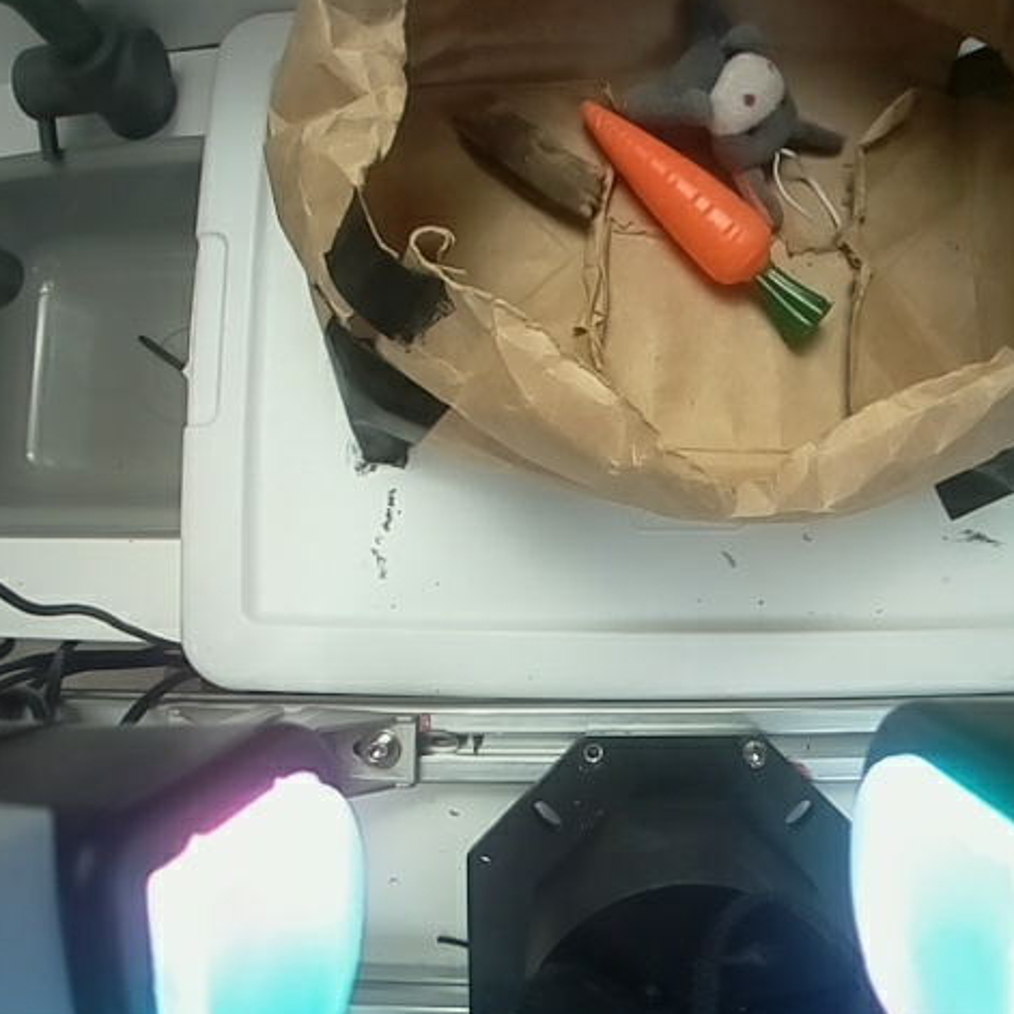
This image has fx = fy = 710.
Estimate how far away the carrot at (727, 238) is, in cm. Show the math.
Real span: about 12.7 cm
Edges: (590, 101), (815, 326)
Span in pixels = sqrt((815 - 590)^2 + (326 - 101)^2) = 318 px
Depth = focal length * real span / span in pixels = 710 * 12.7 / 318 = 28.4 cm
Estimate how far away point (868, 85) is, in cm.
28.7
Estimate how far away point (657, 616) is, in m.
0.279
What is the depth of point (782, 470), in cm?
16.3
